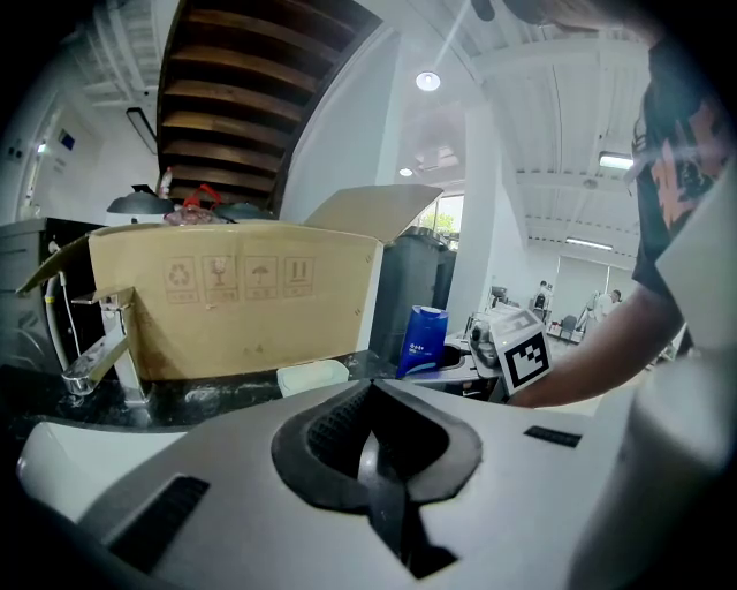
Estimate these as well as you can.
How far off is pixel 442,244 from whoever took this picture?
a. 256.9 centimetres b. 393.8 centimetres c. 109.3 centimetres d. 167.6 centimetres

c

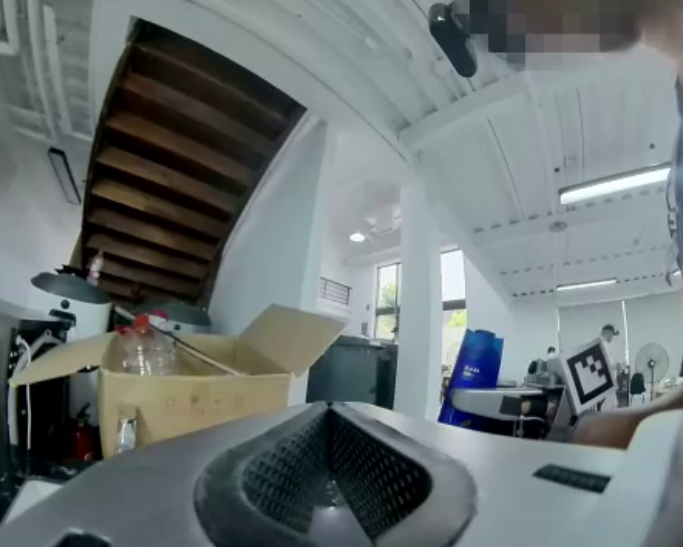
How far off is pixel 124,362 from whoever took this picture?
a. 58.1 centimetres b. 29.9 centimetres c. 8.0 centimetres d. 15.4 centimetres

a

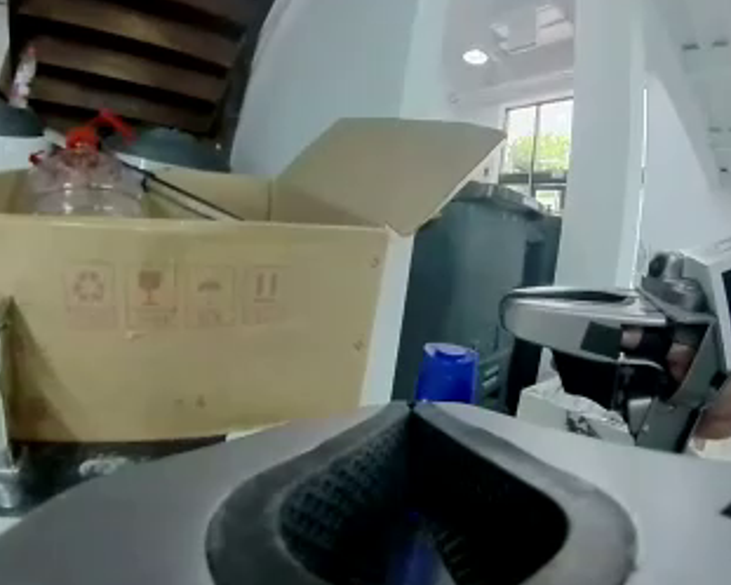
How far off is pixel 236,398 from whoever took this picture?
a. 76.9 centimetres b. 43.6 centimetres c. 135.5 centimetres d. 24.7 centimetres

b

